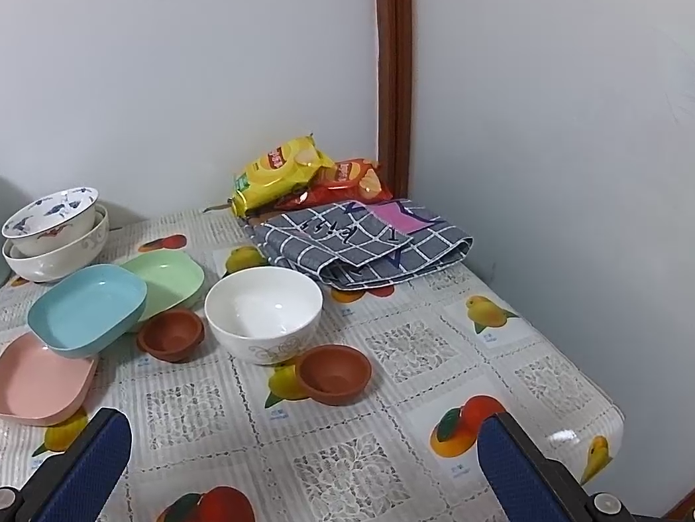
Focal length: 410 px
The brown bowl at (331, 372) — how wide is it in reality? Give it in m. It's about 0.071 m across.
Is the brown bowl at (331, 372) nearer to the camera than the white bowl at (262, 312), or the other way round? The brown bowl is the nearer one.
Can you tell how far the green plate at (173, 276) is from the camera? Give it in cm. It's roughly 55.3 cm from the lens.
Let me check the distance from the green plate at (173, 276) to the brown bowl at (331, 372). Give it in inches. That's roughly 11.1 in.
